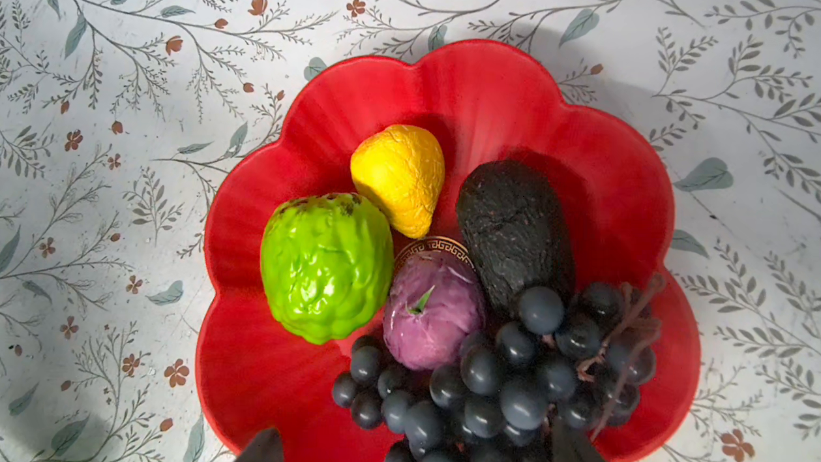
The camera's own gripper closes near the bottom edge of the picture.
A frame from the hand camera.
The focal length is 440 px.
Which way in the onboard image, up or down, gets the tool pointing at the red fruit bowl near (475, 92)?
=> Up
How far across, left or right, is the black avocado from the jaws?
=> 4.6 cm right
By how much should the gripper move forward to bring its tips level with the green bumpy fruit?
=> Roughly 11.6 cm
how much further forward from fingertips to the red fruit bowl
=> Roughly 19.4 cm
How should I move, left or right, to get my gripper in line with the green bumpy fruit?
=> Left
